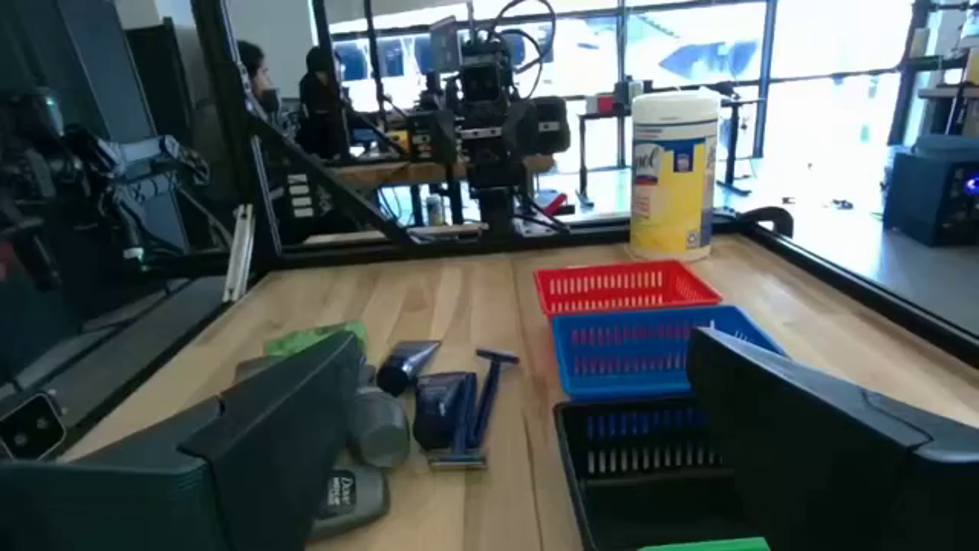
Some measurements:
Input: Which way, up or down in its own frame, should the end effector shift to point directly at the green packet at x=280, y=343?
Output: down
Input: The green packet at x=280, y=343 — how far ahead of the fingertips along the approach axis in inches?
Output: 13.3 inches
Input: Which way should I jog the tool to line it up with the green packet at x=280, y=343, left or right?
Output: left
